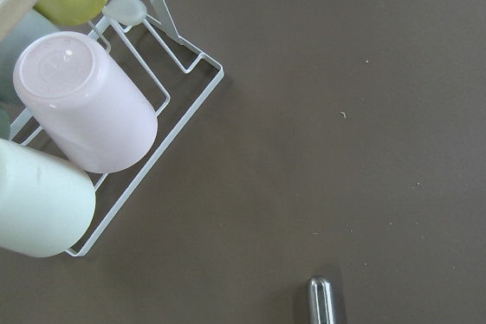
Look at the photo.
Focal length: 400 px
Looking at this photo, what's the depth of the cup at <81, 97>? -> Approximately 24.0cm
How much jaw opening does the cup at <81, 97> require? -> Approximately 6.1cm
